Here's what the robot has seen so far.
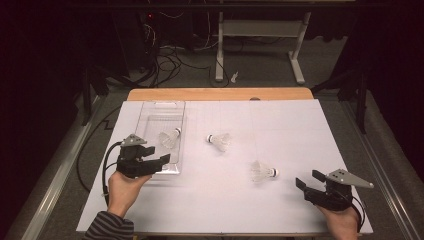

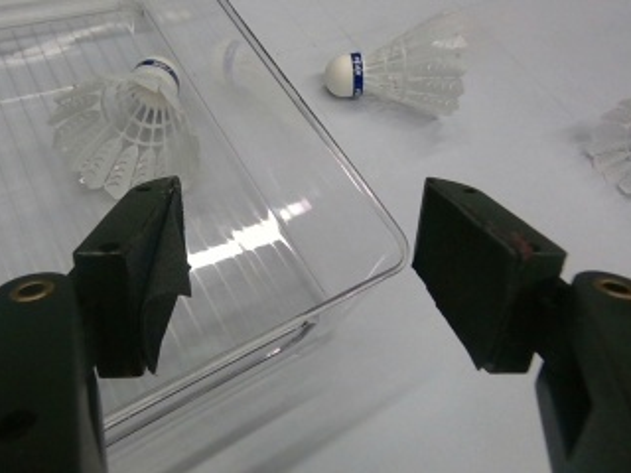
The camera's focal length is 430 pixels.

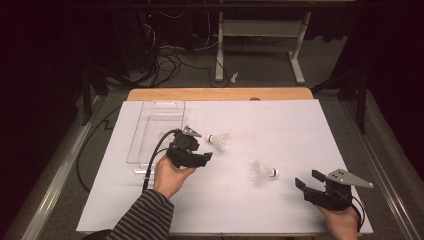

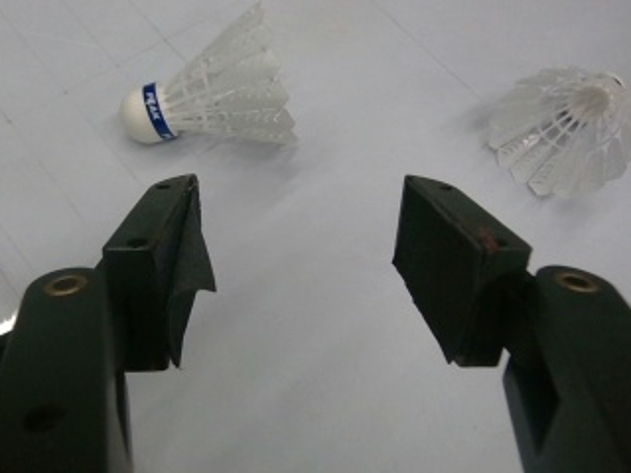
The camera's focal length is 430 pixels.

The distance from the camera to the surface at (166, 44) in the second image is 26.7 cm.
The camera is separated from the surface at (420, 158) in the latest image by 23.0 cm.
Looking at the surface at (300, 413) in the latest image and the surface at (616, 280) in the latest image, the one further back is the surface at (616, 280) in the latest image.
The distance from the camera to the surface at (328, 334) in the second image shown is 20.2 cm.
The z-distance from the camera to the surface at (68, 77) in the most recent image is 20.8 cm.
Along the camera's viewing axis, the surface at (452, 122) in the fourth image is 24.2 cm out.
